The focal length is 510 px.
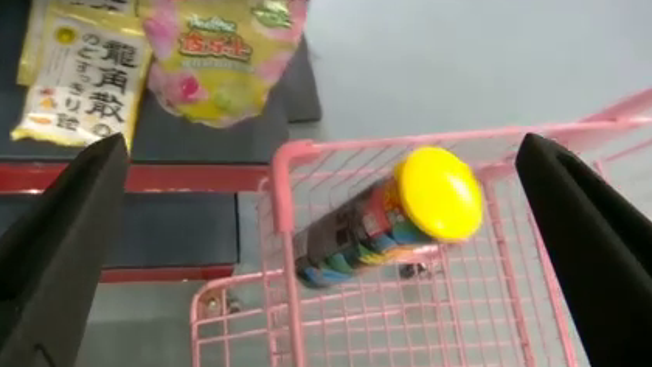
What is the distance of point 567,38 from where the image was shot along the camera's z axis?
1.82 metres

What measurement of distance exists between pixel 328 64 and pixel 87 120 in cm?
93.3

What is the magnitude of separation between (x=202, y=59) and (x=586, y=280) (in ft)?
1.67

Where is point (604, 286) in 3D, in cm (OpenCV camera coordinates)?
(4.9, 1.8, 9.6)

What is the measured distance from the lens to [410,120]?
57.65 inches

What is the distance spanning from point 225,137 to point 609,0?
6.092ft

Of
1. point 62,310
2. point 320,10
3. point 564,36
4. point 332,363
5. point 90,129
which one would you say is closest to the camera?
point 62,310

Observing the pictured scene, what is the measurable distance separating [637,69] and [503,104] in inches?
24.85

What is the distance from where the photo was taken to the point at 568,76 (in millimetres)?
1760

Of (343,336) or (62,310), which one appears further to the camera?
(343,336)

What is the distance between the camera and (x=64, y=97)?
56.6 centimetres

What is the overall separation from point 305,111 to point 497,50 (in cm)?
75.1

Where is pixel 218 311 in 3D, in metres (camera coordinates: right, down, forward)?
(-0.212, 0.248, 0.978)

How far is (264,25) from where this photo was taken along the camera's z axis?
1.703 feet

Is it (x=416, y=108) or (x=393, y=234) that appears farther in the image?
(x=416, y=108)

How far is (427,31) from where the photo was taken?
160.0 cm

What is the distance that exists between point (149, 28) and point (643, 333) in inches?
20.74

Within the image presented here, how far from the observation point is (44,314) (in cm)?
7.6

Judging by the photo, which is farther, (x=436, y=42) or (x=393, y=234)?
(x=436, y=42)

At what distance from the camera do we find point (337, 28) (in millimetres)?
1481

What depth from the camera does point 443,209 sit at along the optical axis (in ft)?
1.18

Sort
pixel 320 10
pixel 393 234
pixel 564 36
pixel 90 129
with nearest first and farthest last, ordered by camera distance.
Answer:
pixel 393 234
pixel 90 129
pixel 320 10
pixel 564 36

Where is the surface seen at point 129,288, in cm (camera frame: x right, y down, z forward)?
(-40.3, 21.5, 101.3)
